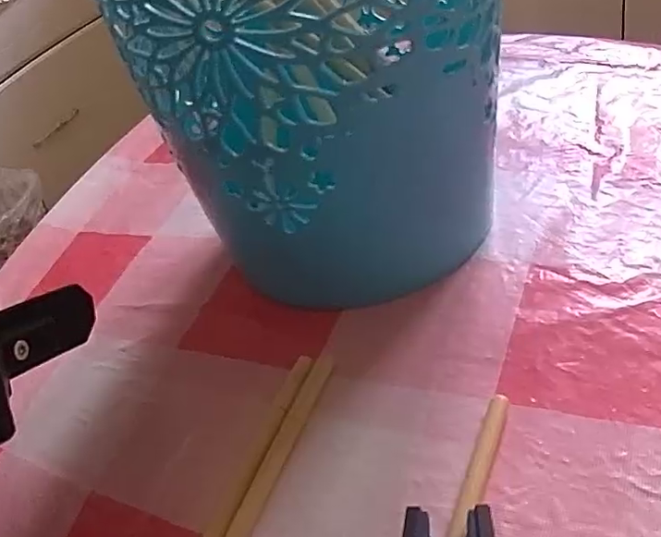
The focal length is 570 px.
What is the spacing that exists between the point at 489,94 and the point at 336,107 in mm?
53

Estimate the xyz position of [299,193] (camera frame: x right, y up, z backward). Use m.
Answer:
(-0.009, 0.020, -0.155)

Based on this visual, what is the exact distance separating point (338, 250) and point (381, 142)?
3.8 cm

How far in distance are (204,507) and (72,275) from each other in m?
0.153

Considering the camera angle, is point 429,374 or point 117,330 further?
point 117,330

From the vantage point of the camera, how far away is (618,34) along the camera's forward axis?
0.906 metres

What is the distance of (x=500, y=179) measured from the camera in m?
0.220

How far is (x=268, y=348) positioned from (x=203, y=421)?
0.103ft

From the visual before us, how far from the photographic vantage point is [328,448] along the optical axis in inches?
5.79

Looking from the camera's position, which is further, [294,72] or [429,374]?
[429,374]

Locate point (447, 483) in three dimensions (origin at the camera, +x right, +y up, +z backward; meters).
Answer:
(0.028, -0.052, -0.130)

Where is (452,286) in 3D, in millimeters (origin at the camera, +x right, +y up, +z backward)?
(39, -6, -182)

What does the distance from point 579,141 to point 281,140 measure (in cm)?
14.9

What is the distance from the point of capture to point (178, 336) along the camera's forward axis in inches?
7.81

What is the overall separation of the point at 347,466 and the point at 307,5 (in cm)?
11.3

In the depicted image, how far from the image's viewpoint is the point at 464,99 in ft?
0.487

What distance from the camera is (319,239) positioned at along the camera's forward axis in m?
0.167

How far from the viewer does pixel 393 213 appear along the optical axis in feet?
0.531

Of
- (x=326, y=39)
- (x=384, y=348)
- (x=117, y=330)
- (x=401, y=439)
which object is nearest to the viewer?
(x=326, y=39)

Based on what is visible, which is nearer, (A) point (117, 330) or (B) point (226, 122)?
(B) point (226, 122)

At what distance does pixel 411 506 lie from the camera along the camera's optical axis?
0.391 feet

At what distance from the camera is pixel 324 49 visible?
124mm

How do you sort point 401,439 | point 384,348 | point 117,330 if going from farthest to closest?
point 117,330 → point 384,348 → point 401,439
